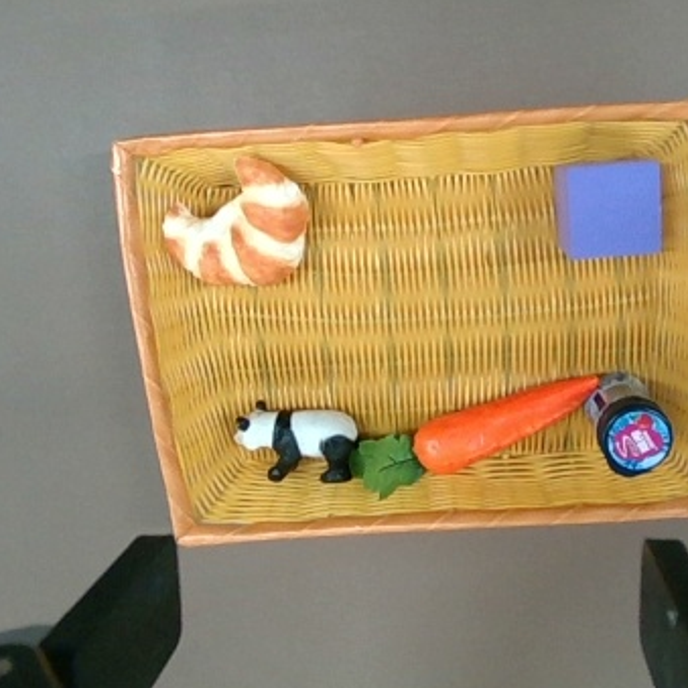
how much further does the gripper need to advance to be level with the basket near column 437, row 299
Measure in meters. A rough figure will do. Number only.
0.43
